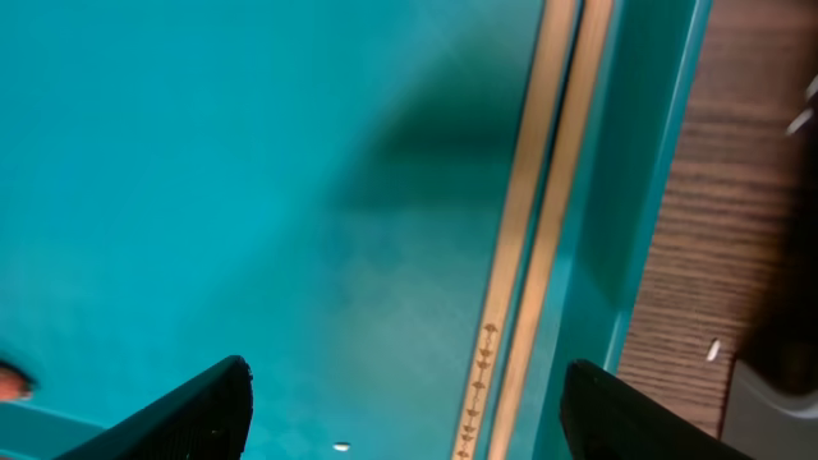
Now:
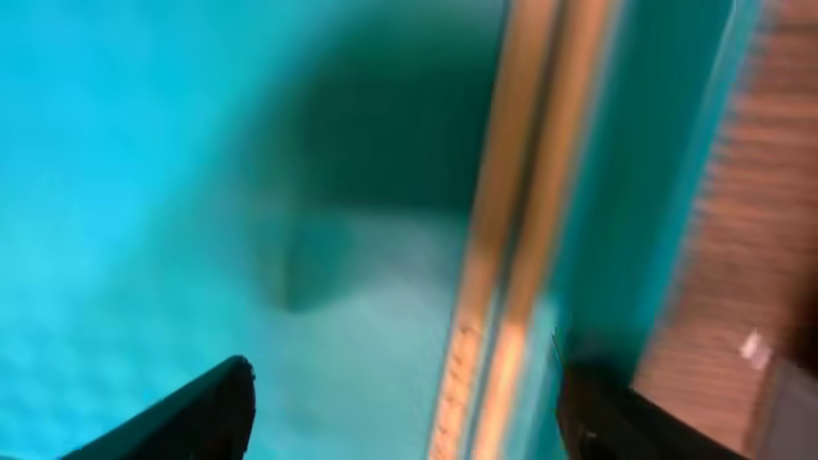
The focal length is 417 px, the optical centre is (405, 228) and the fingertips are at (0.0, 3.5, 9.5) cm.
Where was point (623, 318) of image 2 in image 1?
[607, 318]
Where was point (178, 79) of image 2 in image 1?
[287, 131]
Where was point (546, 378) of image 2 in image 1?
[553, 368]
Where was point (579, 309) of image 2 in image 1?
[578, 309]
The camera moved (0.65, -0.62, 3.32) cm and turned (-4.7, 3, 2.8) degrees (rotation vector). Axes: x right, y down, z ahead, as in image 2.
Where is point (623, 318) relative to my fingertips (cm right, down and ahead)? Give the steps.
Match in image 1: (607, 318)
Lens distortion: small
Corrected for the turn = (607, 318) rotated by (4.7, -3, -2.8) degrees = (581, 272)
Shift in y = 272 - 318 = -46 px
Pixels from centre = 272 - 228 = 44 px
Depth = (focal length * move down - pixels from centre * move ahead) / shift = (417 * (-0.62) - 44 * 3.32) / (-46) = (-258.54 - 146.08) / (-46) = -404.62 / (-46) = 8.8 cm
Right of the camera = (x - centre x) * depth / focal length = (623 - 405) * 8.8 / 417 = 4.6 cm
Down from the camera = (y - centre y) * depth / focal length = (318 - 228) * 8.8 / 417 = 1.9 cm
From the fingertips = (right, down, depth) - fingertips = (4.6, 1.9, 8.8) - (0.0, 3.5, 9.5) = (4.6, -1.6, -0.7) cm
Is that point where the fingertips would close? maybe
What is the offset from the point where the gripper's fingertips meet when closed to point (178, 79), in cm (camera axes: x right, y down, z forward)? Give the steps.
Match in image 1: (287, 131)
Lens distortion: small
Corrected for the turn = (287, 131) rotated by (4.7, -3, -2.8) degrees = (254, 99)
Shift in x = 254 - 178 = 76 px
Pixels from centre = 254 - 405 = -151 px
Depth = (focal length * move right - pixels from centre * move ahead) / shift = (417 * 0.65 - (-151) * 3.32) / 76 = (271.05 - (-501.32)) / 76 = 772.37 / 76 = 10.2 cm
Right of the camera = (x - centre x) * depth / focal length = (178 - 405) * 10.2 / 417 = -5.6 cm
Down from the camera = (y - centre y) * depth / focal length = (79 - 228) * 10.2 / 417 = -3.6 cm
From the fingertips = (right, down, depth) - fingertips = (-5.6, -3.6, 10.2) - (0.0, 3.5, 9.5) = (-5.6, -7.1, 0.7) cm
Is that point where the fingertips would close? no
